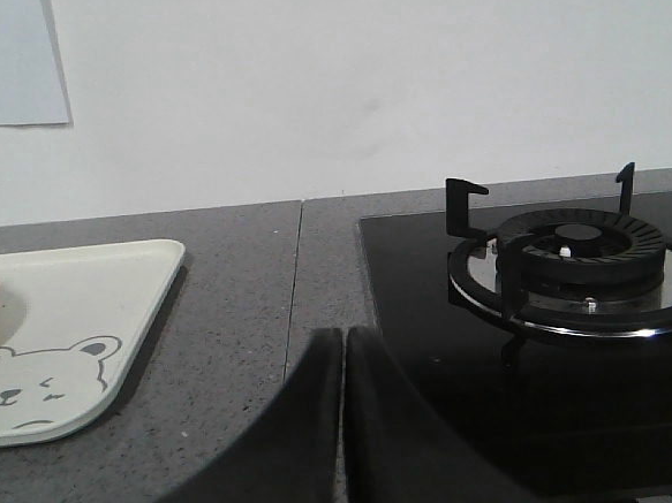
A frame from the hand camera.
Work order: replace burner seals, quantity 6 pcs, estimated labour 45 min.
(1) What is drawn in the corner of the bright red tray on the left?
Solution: The tray is actually off-white rather than red, and it has a bear's face drawn on it.
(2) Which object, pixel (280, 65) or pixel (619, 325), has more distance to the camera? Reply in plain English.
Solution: Probably pixel (280, 65).
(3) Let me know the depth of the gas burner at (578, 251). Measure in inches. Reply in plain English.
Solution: Depth: 16.0 inches.
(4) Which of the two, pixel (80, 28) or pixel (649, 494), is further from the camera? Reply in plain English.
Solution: I'd go with pixel (80, 28).
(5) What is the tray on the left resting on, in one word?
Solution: Countertop
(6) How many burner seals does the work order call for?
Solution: The work order calls for 6 pcs.
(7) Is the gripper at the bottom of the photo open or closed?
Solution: The gripper looks closed, with its dark fingers together.
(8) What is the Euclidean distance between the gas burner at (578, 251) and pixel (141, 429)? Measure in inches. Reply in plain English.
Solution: They're about 12.0 inches apart.
